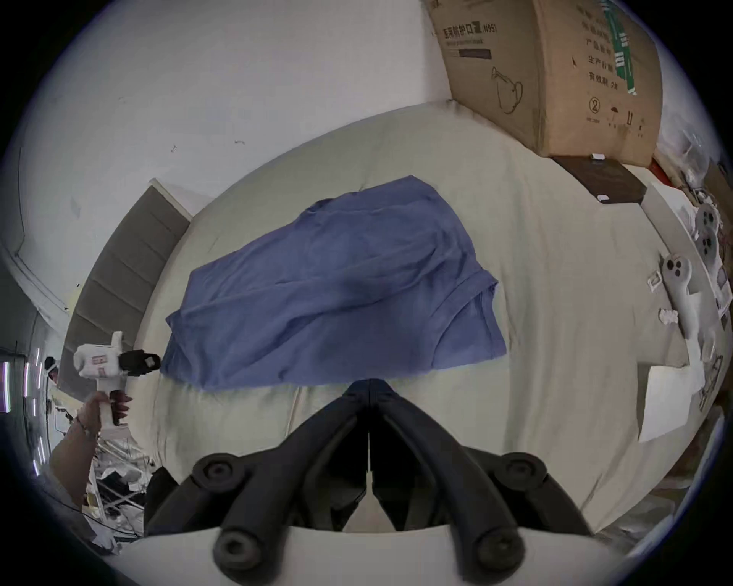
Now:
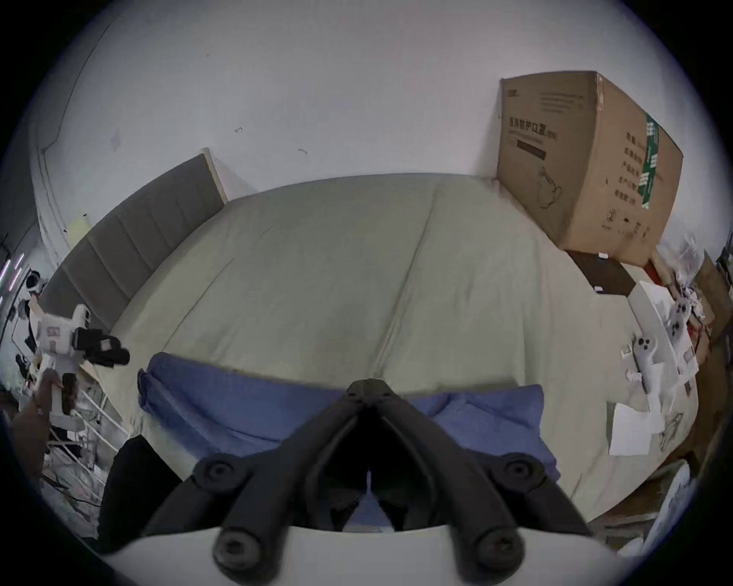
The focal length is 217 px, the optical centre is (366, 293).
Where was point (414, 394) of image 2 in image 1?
hidden
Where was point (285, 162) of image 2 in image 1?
[228, 160]
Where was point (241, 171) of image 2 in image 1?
[192, 185]
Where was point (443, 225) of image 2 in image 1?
[385, 165]
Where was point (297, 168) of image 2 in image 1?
[242, 161]
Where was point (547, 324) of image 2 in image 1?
[538, 261]
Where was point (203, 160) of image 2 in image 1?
[154, 192]
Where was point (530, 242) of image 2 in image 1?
[500, 154]
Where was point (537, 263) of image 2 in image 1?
[513, 178]
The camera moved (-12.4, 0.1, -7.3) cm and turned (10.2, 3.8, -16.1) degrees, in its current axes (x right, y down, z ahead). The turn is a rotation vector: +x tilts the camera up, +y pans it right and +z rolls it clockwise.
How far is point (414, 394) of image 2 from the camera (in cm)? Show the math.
Match in image 1: hidden, so can't triangulate
Depth ≈ 25.6 cm
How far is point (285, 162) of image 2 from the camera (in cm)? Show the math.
Match in image 1: (228, 160)
Lens distortion: too large to triangulate
Depth ≈ 93.3 cm
